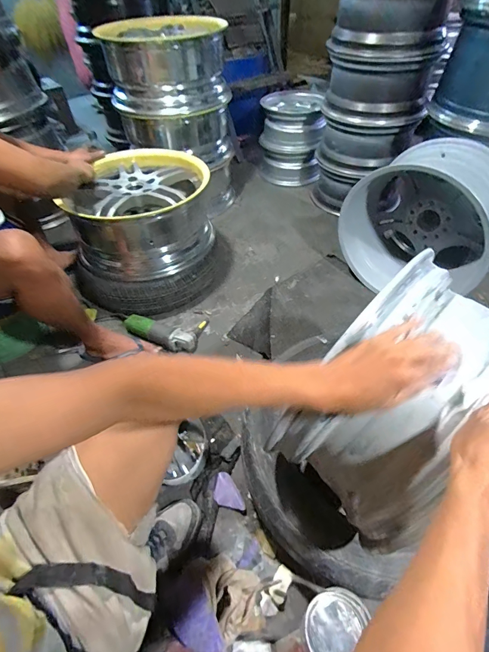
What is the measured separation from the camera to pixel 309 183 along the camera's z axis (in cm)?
179.1

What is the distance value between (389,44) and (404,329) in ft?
4.025

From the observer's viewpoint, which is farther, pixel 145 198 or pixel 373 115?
pixel 373 115

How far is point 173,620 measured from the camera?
2.056 ft

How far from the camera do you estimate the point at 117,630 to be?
1.383ft

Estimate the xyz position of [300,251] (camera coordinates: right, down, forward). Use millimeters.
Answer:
(225, -301, 1370)

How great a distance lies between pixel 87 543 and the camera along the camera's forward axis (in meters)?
0.456

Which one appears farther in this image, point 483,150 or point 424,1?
point 424,1

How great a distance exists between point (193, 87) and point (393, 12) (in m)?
0.722

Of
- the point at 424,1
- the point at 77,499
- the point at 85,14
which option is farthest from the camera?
the point at 85,14

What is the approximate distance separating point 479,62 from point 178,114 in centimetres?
102.1

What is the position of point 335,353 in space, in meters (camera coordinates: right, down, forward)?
(0.117, 0.034, 0.439)

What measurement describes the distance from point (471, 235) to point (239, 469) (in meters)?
1.026

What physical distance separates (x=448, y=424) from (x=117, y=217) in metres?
0.921

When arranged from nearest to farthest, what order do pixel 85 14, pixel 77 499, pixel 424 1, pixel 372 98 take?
1. pixel 77 499
2. pixel 424 1
3. pixel 372 98
4. pixel 85 14

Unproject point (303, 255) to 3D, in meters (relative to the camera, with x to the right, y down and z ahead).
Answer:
(0.238, -0.284, 1.359)

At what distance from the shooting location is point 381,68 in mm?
1202

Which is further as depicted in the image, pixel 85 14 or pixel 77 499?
pixel 85 14

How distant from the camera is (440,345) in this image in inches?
16.73

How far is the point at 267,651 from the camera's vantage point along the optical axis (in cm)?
62.9

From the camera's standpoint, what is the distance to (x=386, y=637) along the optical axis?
264mm

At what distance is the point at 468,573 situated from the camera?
0.913 feet

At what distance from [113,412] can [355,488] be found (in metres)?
0.345
